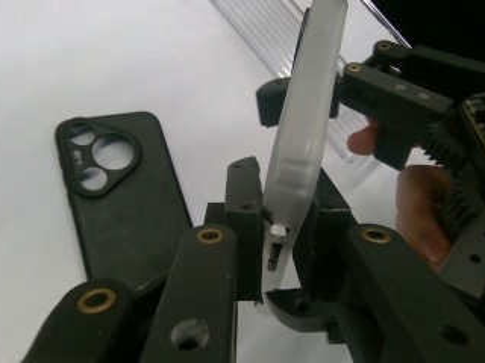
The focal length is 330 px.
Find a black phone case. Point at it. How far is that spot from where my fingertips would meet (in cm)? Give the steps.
Where the fingertips would meet: pixel (267, 187), depth ≈ 11.2 cm
Black phone case: pixel (132, 218), depth ≈ 23.0 cm
Ahead = object depth − fingertip depth = 23.0 − 11.2 = 11.8 cm
Right of the fingertips ≈ -8.4 cm
Down from the fingertips ≈ 2.4 cm
Total distance = √(ahead² + right² + down²) = √(11.8² + (-8.4)² + 2.4²) = 14.7 cm
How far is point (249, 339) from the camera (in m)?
0.238
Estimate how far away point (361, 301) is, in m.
0.071
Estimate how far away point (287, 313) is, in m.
0.103
